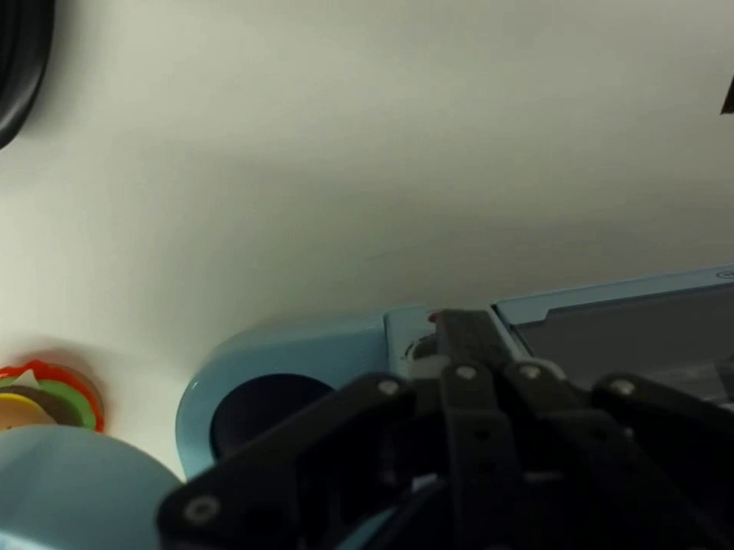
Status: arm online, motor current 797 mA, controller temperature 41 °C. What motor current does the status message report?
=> The reported motor current is 797 mA.
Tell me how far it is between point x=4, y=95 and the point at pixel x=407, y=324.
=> 234 millimetres
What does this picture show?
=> A dark gripper reaches over a light blue toy-like device on a pale surface, with a colourful toy burger and a rounded light blue object at the lower left.
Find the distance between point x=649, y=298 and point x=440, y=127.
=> 138 millimetres
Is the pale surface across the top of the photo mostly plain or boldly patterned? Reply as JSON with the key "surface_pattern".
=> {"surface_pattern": "plain"}
